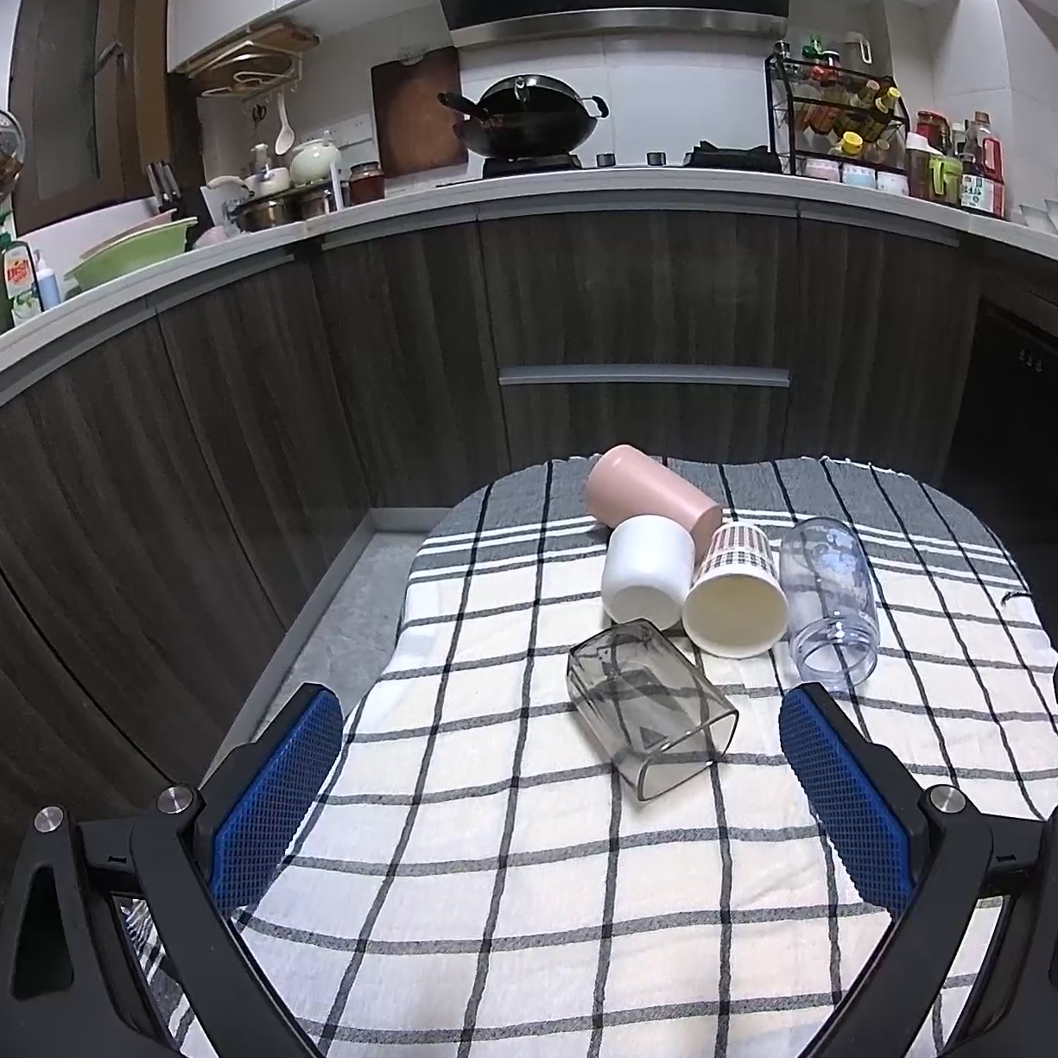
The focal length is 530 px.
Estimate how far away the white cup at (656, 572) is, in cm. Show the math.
Real span ≈ 6.3 cm
Edge pixels: (603, 563), (692, 579)
Apparent span = √((692 − 603)² + (579 − 563)²) = 90 px
Distance = focal length × real span ÷ apparent span = 530 × 6.3 ÷ 90 = 37.1 cm
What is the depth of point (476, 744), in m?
0.315
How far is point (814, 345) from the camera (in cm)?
90.0
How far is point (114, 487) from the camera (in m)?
0.519
